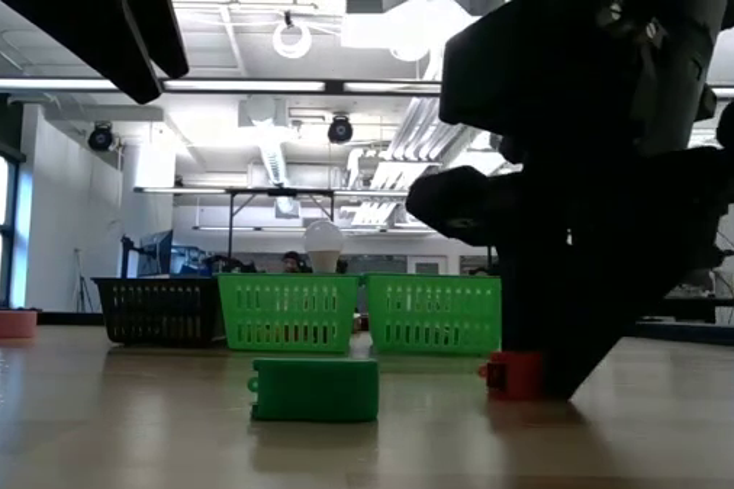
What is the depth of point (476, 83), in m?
0.173
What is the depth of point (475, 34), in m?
0.176
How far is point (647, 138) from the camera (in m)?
0.180
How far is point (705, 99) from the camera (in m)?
0.202
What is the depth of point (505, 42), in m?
0.163
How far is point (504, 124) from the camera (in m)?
0.200
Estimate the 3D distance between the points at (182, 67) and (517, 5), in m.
0.169
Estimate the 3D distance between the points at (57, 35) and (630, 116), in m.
0.215
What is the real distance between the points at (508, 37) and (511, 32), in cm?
0.2
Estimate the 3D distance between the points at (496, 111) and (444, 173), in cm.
6.3
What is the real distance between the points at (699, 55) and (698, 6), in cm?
2.1
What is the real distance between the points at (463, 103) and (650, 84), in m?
0.068
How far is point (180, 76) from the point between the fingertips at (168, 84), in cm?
2.8
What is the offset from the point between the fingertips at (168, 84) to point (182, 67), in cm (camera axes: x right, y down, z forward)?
0.0, -1.8, 2.2
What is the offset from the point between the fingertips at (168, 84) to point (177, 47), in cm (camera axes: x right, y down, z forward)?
-0.1, -2.6, 1.7
